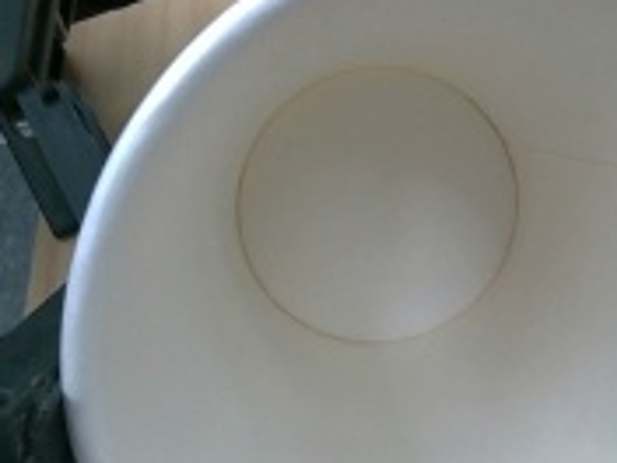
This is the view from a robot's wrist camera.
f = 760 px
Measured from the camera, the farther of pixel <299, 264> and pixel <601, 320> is pixel <299, 264>.
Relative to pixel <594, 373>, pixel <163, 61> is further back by 0.254 m.
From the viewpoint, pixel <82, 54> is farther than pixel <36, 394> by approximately 0.296 m.
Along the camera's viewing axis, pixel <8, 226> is 1.276 m out.
